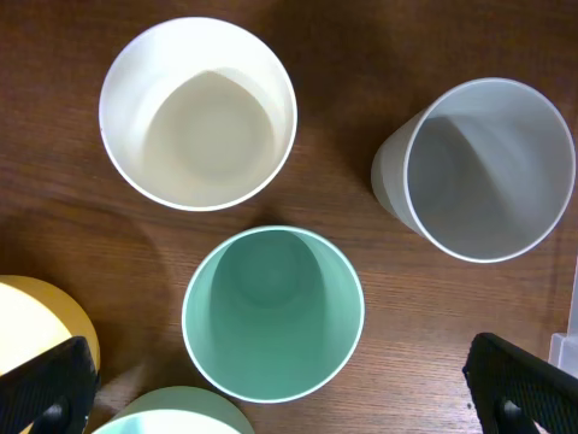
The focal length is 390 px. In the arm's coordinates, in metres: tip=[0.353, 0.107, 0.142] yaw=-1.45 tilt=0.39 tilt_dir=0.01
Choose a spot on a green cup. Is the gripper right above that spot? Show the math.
Green cup: at (275, 299)
Spot straight below the gripper: (272, 254)
Error right in the image ≈ 0.002 m
Error up in the image ≈ -0.028 m
Image right, in the arm's axes = (cos(yaw), sin(yaw)) = (cos(-1.45), sin(-1.45)) = (0.121, -0.993)
Image up, in the arm's axes = (-sin(yaw), cos(yaw)) = (0.993, 0.121)
Move = error right × image right + error up × image up = 0.002 × (0.121, -0.993) + (-0.028) × (0.993, 0.121) = (-0.028, -0.005) m
New position = tip + move = (0.353, 0.107) + (-0.028, -0.005) = (0.325, 0.102) m
Length of the move = √((-0.028)² + (-0.005)²) = 0.028 m
Lined up (within 0.02 m)? 0.028 ≥ 0.02, so no
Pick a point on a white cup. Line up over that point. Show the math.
White cup: at (475, 163)
Spot straight below the gripper: (272, 254)
Error right in the image ≈ 0.118 m
Error up in the image ≈ 0.058 m
Image right, in the arm's axes = (cos(yaw), sin(yaw)) = (cos(-1.45), sin(-1.45)) = (0.121, -0.993)
Image up, in the arm's axes = (-sin(yaw), cos(yaw)) = (0.993, 0.121)
Move = error right × image right + error up × image up = 0.118 × (0.121, -0.993) + 0.058 × (0.993, 0.121) = (0.072, -0.110) m
New position = tip + move = (0.353, 0.107) + (0.072, -0.110) = (0.425, -0.003) m
Length of the move = √(0.072² + (-0.110)²) = 0.131 m
Lined up before the move (within 0.02 m)? 0.131 ≥ 0.02, so no
